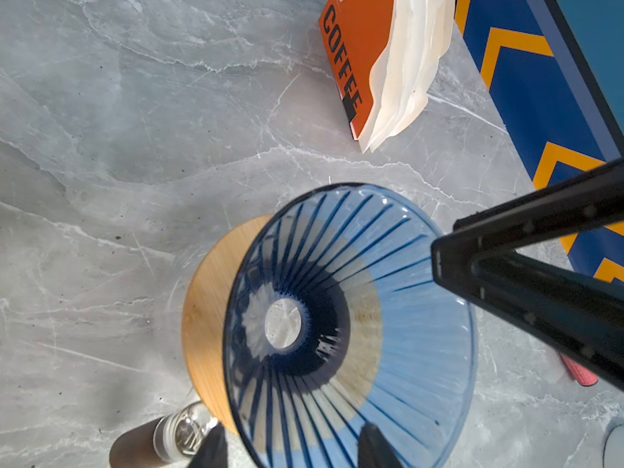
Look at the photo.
Hit the coffee filter at (408, 36) from its left side, as seen in the image: would it move toward the picture's middle?
a: no
b: yes
a: no
When adding a border on one side to centre the coffee filter at (408, 36), which side is left without a border, left or right?
a: left
b: right
a: left
